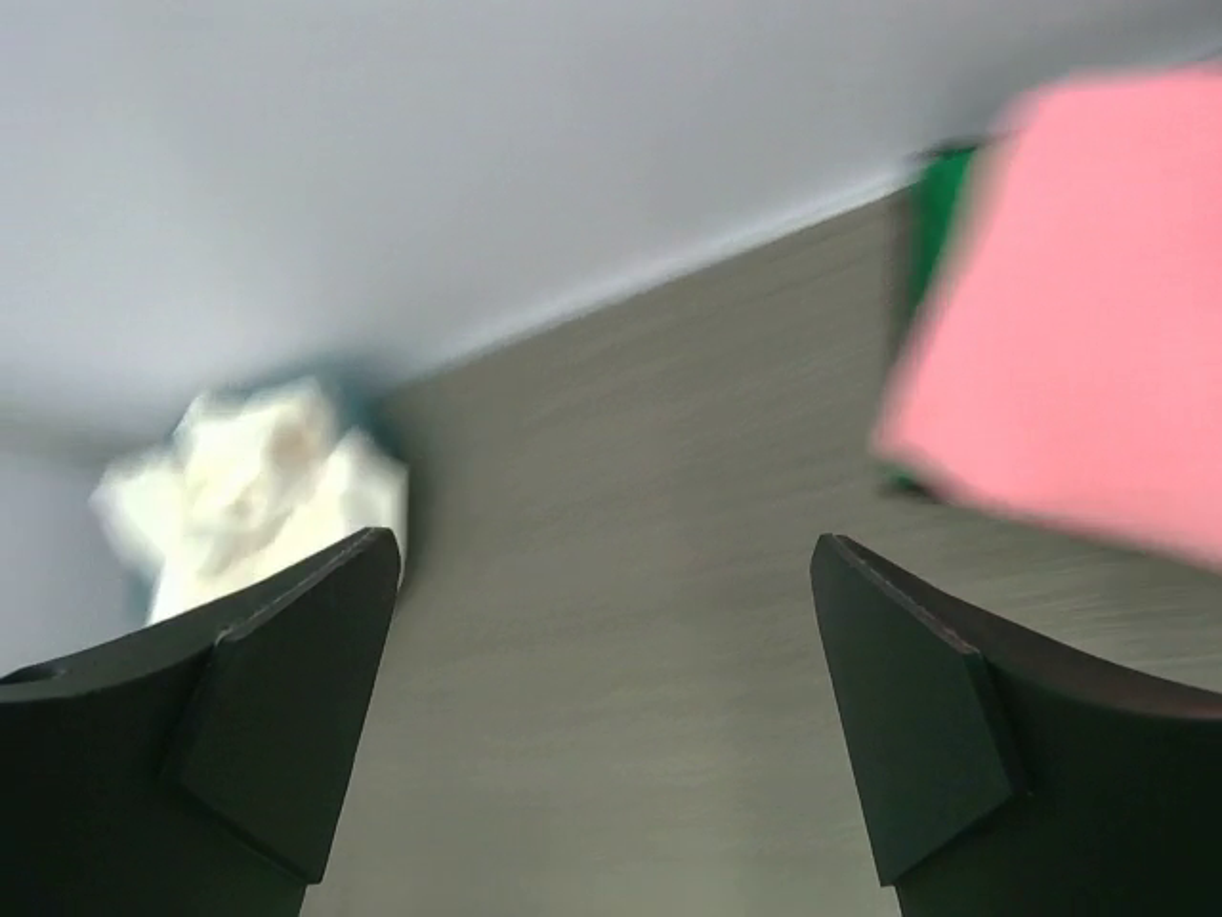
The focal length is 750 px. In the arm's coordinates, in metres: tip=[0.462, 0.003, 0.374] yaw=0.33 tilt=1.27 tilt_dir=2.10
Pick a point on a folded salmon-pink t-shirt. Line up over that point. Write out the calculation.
Folded salmon-pink t-shirt: at (1091, 306)
Where the gripper would land: (938, 661)
Offset right in the image ≈ 0.107 m
Offset up in the image ≈ 0.154 m
Image right, in the arm's axes = (cos(yaw), sin(yaw)) = (cos(0.33), sin(0.33)) = (0.946, 0.324)
Image up, in the arm's axes = (-sin(yaw), cos(yaw)) = (-0.324, 0.946)
Move = offset right * image right + offset up * image up = 0.107 * (0.946, 0.324) + 0.154 * (-0.324, 0.946) = (0.051, 0.180) m
Goal = tip + move = (0.462, 0.003) + (0.051, 0.180) = (0.513, 0.183) m
Length of the move = sqrt(0.051^2 + 0.180^2) = 0.187 m
Lined up before the move (within 0.02 m)? 0.187 >= 0.02, so no
